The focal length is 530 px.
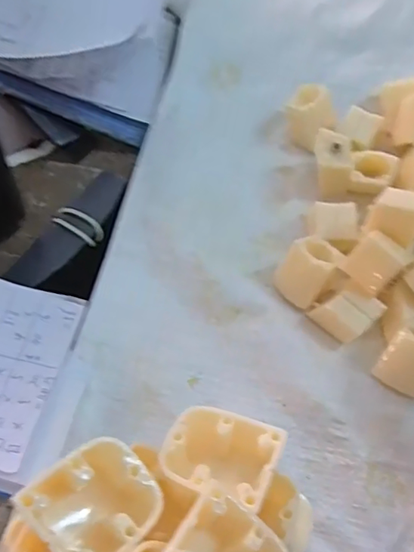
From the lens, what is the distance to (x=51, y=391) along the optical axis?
0.347m

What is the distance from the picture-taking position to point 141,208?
45.0 cm

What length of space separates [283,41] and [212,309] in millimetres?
292

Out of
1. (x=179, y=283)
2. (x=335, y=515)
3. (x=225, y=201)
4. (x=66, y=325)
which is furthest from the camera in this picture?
(x=225, y=201)

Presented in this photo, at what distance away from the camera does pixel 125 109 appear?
50.2 cm

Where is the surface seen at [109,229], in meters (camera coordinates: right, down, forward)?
(-0.079, -0.030, 0.439)

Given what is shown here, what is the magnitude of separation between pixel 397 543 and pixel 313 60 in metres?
0.436

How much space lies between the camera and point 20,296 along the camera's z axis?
38.3 cm

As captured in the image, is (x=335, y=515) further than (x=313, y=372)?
No

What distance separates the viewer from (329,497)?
33.4 centimetres

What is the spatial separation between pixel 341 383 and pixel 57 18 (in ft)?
1.274

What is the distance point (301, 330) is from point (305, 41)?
301 mm

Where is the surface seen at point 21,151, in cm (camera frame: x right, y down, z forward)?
(-16.4, -9.9, 49.2)

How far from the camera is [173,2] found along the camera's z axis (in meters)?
0.574

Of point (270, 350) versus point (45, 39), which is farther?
point (45, 39)

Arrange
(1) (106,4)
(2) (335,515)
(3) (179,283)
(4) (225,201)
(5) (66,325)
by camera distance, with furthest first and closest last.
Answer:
(1) (106,4), (4) (225,201), (3) (179,283), (5) (66,325), (2) (335,515)

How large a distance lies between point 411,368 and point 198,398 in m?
0.152

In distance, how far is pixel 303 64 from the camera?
0.560 metres

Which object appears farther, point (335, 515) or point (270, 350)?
point (270, 350)

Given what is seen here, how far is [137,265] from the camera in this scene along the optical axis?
0.422m

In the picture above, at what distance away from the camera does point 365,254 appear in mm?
399

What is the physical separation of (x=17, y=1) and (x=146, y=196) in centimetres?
20.0

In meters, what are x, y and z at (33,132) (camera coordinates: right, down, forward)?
(-0.154, -0.115, 0.497)
